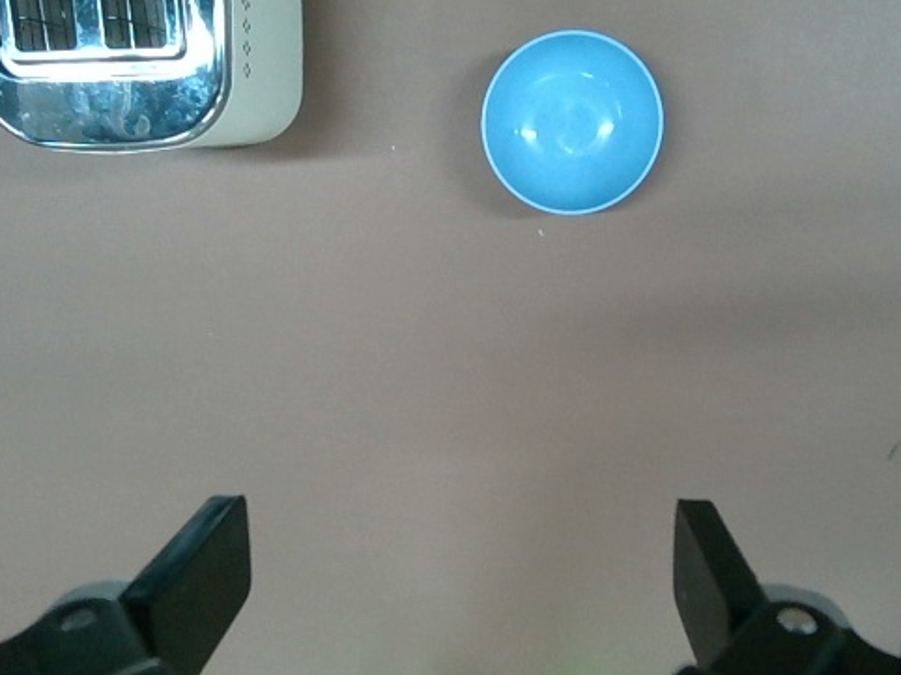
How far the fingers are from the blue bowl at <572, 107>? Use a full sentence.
The Euclidean distance from the gripper fingertips to the blue bowl at <572, 107> is 448 mm.
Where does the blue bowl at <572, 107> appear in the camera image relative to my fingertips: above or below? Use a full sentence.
In the camera image, the blue bowl at <572, 107> is above the fingertips.
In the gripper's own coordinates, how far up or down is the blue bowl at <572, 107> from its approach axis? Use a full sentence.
In the gripper frame, the vertical correction needed to align with the blue bowl at <572, 107> is 153 mm up.
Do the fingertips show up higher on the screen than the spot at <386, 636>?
Yes.
